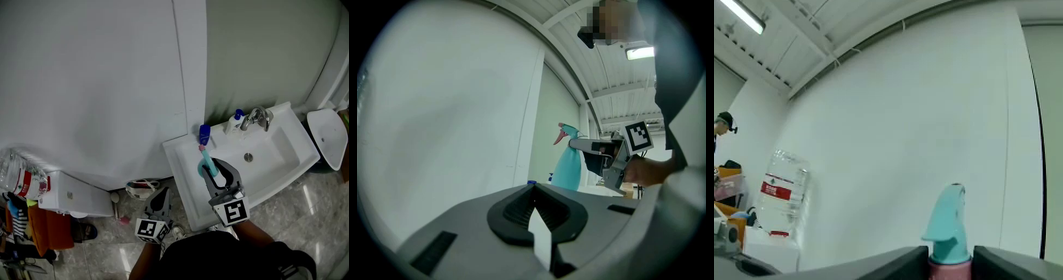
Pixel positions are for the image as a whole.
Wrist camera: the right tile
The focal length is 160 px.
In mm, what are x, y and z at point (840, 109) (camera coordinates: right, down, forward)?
(-344, -216, 1227)

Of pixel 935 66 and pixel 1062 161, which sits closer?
pixel 1062 161

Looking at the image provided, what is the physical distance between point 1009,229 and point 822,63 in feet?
8.405

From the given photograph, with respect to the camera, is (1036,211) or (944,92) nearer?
(1036,211)

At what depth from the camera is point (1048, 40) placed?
58.1 centimetres

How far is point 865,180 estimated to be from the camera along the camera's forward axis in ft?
2.154

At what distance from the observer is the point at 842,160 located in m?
0.851

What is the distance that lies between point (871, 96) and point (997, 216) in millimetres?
907

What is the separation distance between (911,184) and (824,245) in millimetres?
508

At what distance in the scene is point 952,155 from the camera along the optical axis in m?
0.449

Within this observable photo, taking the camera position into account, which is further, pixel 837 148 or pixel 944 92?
pixel 837 148

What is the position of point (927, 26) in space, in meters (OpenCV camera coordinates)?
(0.242, -0.923, 1.188)

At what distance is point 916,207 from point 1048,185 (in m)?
0.433

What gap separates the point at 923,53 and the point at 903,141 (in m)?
0.610

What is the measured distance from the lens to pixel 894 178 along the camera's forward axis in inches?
21.91

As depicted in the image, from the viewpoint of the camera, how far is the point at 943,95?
615 mm

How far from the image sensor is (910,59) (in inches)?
38.64

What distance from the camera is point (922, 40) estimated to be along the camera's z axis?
104.8 cm

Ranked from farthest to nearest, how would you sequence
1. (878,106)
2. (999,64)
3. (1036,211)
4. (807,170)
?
1. (807,170)
2. (878,106)
3. (999,64)
4. (1036,211)

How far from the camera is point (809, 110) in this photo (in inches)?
75.38

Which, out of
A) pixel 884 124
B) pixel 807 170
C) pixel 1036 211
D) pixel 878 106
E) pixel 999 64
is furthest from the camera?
pixel 807 170

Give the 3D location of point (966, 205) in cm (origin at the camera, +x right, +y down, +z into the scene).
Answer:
(18.7, 16.5, 34.6)

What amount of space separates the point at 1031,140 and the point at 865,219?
0.597 metres
